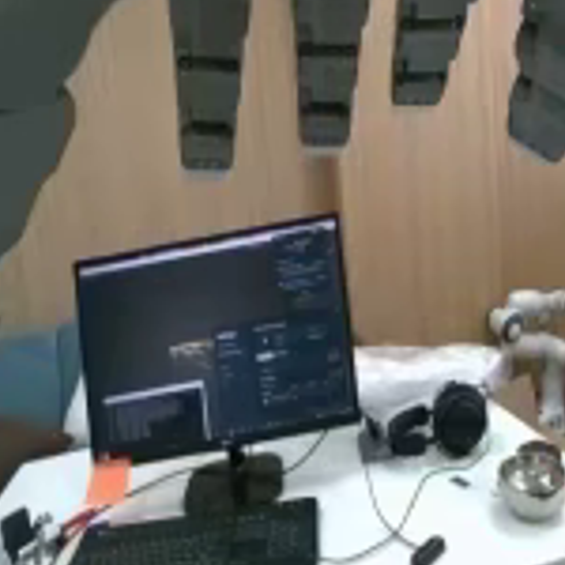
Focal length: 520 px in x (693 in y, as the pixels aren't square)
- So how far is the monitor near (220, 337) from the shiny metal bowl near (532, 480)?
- About 60 centimeters apart.
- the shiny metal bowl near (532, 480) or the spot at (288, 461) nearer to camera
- Should be the shiny metal bowl near (532, 480).
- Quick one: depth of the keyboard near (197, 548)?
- Estimated at 88 centimeters.
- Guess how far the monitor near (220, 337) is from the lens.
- I'd estimate 103 centimeters.
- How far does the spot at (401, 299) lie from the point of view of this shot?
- Depth: 269 centimeters.
